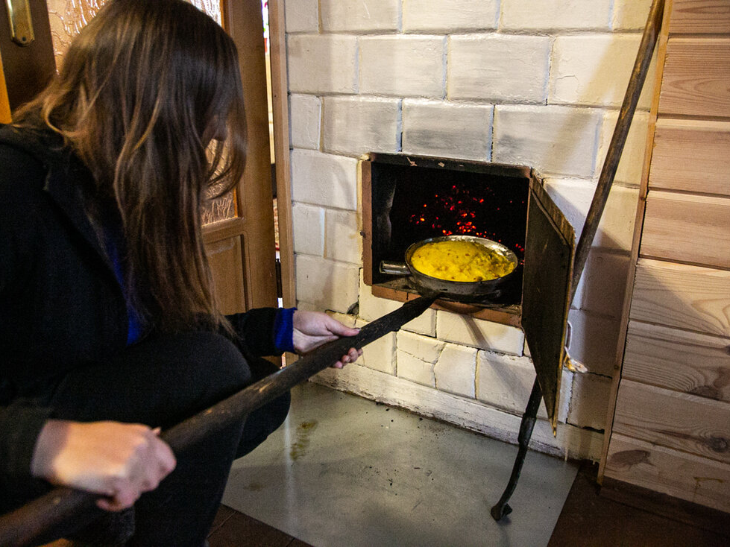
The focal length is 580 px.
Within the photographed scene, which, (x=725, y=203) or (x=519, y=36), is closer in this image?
(x=725, y=203)

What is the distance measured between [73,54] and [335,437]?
1.32m

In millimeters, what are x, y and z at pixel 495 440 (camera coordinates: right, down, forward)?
(415, 531, 1873)

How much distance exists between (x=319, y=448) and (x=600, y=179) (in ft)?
3.61

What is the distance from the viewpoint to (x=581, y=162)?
1.53m

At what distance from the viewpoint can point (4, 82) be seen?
1264 mm

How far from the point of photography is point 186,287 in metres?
1.08

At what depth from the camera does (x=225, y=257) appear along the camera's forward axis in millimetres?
1975

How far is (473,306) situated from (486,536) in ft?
2.10

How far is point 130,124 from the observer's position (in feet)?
3.03

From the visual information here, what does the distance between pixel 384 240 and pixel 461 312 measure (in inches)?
14.6

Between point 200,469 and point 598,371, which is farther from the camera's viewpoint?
point 598,371

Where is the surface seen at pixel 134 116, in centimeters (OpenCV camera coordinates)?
(-37, -25, 92)

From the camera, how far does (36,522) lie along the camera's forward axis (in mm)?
677

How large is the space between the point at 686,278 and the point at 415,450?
897 mm

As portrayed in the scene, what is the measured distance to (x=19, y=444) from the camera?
28.3 inches

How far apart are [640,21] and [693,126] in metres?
0.30

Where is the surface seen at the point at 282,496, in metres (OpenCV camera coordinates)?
(-0.22, 0.60, 1.57)

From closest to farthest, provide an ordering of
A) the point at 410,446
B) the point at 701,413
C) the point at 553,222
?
the point at 553,222 < the point at 701,413 < the point at 410,446

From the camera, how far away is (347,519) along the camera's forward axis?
4.89 ft

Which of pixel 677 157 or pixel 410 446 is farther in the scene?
pixel 410 446

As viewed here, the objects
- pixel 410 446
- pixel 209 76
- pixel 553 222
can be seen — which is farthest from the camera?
pixel 410 446

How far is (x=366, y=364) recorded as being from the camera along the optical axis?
2.08m
